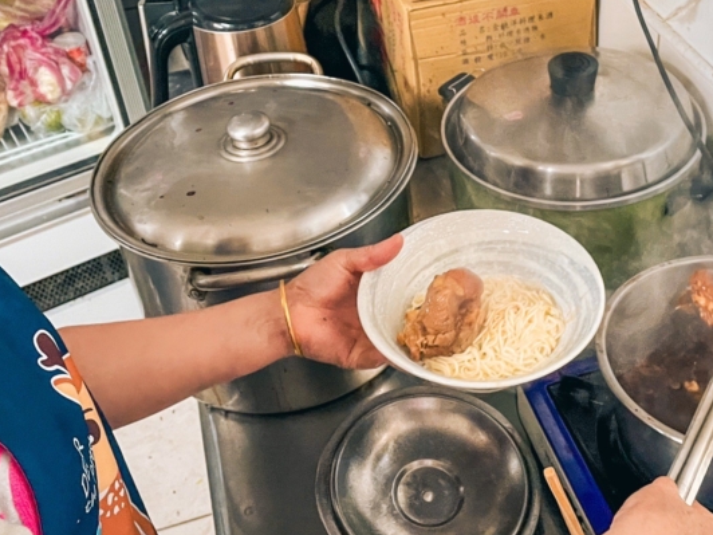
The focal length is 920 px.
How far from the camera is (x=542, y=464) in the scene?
1.02m

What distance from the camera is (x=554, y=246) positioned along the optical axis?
3.26 feet

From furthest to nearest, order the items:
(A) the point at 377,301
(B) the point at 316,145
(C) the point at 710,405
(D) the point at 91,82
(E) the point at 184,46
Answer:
(D) the point at 91,82 > (E) the point at 184,46 > (B) the point at 316,145 > (A) the point at 377,301 > (C) the point at 710,405

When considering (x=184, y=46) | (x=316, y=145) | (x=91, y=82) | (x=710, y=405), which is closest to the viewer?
(x=710, y=405)

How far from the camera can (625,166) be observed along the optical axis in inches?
41.1

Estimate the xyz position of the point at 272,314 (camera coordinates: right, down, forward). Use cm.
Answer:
(-9, 5, 106)

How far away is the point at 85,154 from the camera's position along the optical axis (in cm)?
241

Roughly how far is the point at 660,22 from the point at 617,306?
497mm

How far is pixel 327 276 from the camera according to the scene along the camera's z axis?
104 cm

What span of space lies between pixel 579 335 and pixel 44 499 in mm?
485

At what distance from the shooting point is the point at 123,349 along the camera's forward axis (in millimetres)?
1059

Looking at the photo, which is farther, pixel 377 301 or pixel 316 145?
pixel 316 145

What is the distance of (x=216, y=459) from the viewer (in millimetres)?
1172

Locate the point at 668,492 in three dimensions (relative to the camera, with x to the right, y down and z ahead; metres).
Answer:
(0.26, 0.19, 0.76)

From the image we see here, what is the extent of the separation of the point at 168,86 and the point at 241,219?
60 centimetres

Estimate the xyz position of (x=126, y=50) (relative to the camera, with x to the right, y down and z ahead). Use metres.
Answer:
(-0.56, -0.53, 2.27)

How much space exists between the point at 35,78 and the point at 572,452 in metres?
1.80

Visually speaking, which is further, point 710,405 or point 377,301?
point 377,301

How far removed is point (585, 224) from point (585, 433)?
0.26 meters

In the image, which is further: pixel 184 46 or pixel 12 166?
pixel 12 166

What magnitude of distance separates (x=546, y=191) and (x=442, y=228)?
0.14 metres

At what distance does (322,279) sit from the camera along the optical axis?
1044 mm

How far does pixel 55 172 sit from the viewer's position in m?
2.36
